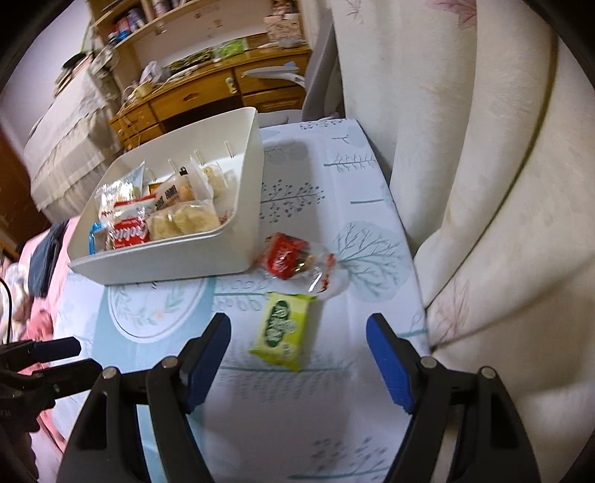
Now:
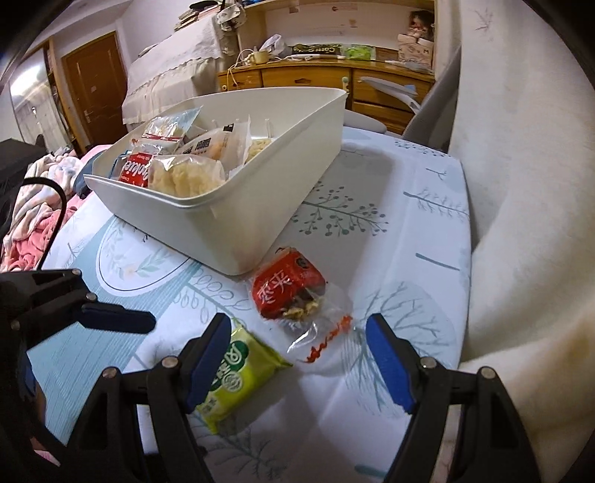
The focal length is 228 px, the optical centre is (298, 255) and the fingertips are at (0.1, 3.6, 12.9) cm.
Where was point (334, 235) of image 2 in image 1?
[293, 215]
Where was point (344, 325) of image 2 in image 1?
[331, 259]
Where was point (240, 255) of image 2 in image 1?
[248, 253]
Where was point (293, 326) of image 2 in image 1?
[304, 275]
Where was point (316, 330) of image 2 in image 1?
[318, 269]
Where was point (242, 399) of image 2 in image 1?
[302, 331]
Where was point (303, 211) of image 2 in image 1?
[264, 208]
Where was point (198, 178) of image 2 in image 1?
[198, 216]
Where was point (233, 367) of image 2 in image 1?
[284, 318]
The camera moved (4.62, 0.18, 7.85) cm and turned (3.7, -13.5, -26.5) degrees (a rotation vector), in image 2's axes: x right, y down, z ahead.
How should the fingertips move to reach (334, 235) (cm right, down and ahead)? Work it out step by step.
In image 1: (293, 215)
Lens distortion: small
Corrected for the turn = (293, 215) rotated by (-3.7, 13.5, 26.5) degrees = (361, 243)
Parallax in x = 361 - 334 = 27 px
Pixels from centre = 361 - 298 = 63 px
Depth = (focal length * move right - pixels from centre * move ahead) / parallax = (228 * 4.62 - 63 * 7.85) / 27 = (1053.36 - 494.55) / 27 = 558.81 / 27 = 20.7 cm
Right of the camera = (x - centre x) * depth / focal length = (334 - 298) * 20.7 / 228 = 3.3 cm
Down from the camera = (y - centre y) * depth / focal length = (235 - 255) * 20.7 / 228 = -1.8 cm
Offset = (right, down, depth) - fingertips = (3.3, -1.8, 20.7) - (0.1, 3.6, 12.9) = (3.2, -5.4, 7.8) cm
Is that point where the fingertips would close? no
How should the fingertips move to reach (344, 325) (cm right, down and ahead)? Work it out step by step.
In image 1: (331, 259)
Lens distortion: small
Corrected for the turn = (331, 259) rotated by (-3.7, 13.5, 26.5) degrees = (378, 302)
Parallax in x = 378 - 344 = 34 px
Pixels from centre = 378 - 298 = 80 px
Depth = (focal length * move right - pixels from centre * move ahead) / parallax = (228 * 4.62 - 80 * 7.85) / 34 = (1053.36 - 628) / 34 = 425.36 / 34 = 12.5 cm
Right of the camera ≈ 2.6 cm
Down from the camera ≈ 4.0 cm
Offset = (right, down, depth) - fingertips = (2.6, 4.0, 12.5) - (0.1, 3.6, 12.9) = (2.5, 0.4, -0.4) cm
Is that point where the fingertips would close? maybe
